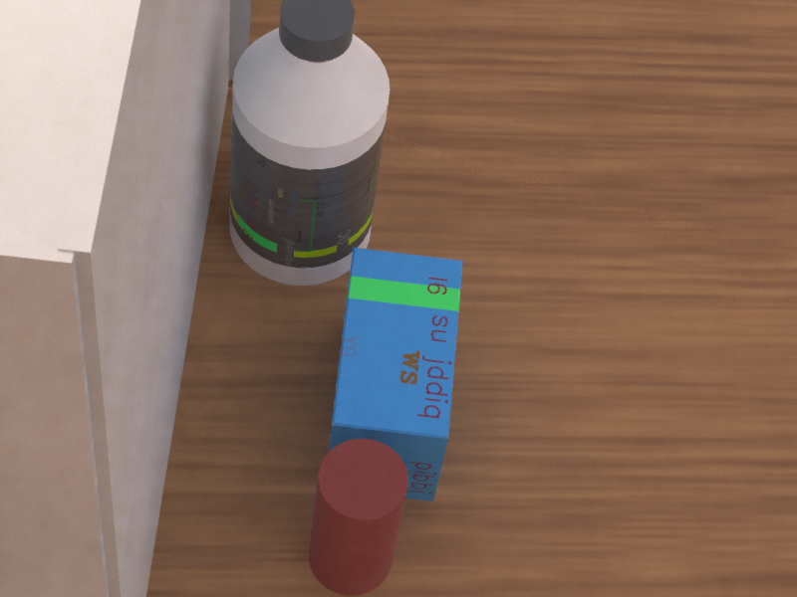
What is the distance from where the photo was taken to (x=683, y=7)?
98.4 centimetres

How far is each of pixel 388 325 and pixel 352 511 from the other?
0.10 metres

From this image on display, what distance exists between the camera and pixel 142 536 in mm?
737

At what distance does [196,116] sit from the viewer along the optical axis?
2.504ft

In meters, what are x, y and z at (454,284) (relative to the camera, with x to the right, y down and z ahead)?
(0.024, -0.006, 0.809)

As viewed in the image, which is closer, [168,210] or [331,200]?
[168,210]

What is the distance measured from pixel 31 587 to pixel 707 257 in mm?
383

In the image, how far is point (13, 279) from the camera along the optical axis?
492mm

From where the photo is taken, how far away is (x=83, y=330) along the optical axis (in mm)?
519

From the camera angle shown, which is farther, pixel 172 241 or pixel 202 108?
pixel 202 108

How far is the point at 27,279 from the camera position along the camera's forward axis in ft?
1.61

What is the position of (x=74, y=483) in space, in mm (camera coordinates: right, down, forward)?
(-101, 58, 591)

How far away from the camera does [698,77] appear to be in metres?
0.96

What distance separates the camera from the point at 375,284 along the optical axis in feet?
2.64

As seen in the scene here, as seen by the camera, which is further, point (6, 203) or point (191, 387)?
point (191, 387)

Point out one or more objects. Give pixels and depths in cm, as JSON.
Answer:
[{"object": "bottle", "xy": [306, 144], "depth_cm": 78.1}]

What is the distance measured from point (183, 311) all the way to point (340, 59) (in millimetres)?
130

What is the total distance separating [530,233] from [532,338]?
0.192 feet
